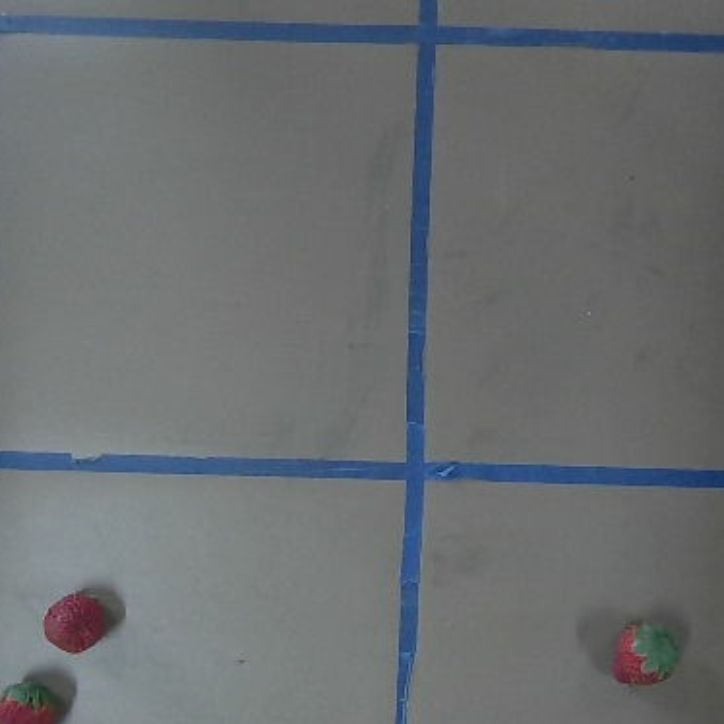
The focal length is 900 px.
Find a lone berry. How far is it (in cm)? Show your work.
Location: (645, 653)
Opposite edges: (613, 651), (681, 657)
Apparent size = √((681 − 613)² + (657 − 651)²) = 68 px
Physical size ≈ 3.5 cm
Depth = focal length × physical size / apparent size = 900 × 3.5 / 68 = 46.3 cm
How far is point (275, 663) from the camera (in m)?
0.503
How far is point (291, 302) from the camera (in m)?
0.497
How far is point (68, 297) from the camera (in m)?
0.496
